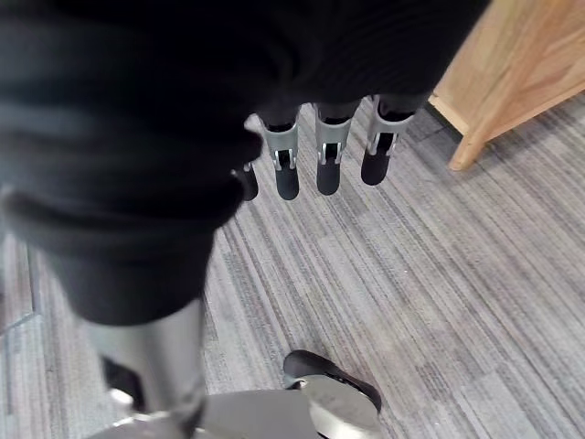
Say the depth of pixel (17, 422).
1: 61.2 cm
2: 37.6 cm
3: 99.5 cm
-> 1
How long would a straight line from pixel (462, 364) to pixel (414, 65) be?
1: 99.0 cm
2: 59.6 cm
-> 2
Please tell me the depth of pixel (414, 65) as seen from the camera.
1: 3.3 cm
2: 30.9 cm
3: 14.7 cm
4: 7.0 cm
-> 4
